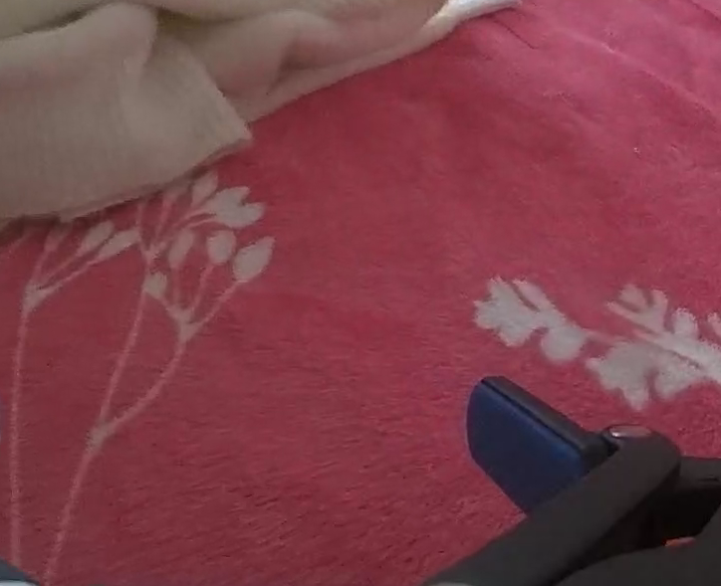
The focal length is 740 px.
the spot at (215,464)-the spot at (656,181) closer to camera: The spot at (215,464).
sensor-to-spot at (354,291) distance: 8.4 inches.
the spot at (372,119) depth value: 11.1 inches.
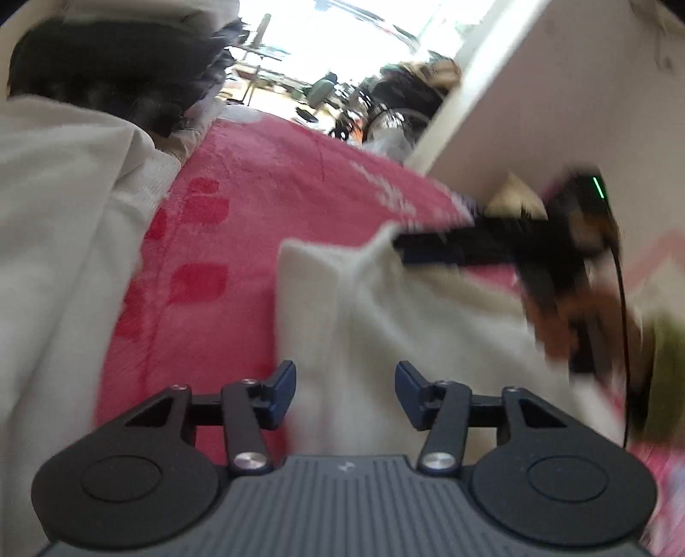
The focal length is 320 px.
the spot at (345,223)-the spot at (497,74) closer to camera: The spot at (345,223).
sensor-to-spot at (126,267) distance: 4.1 inches.
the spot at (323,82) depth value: 70.4 inches.
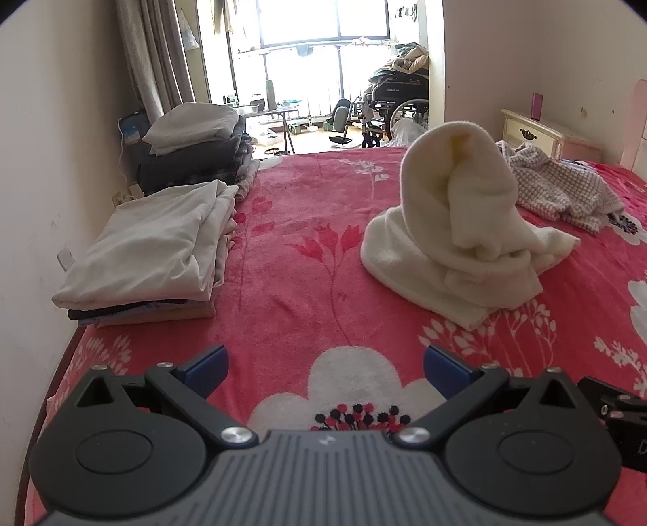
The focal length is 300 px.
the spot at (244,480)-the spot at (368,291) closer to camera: The spot at (244,480).
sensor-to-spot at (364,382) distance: 11.5 inches.
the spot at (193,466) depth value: 1.9 inches.
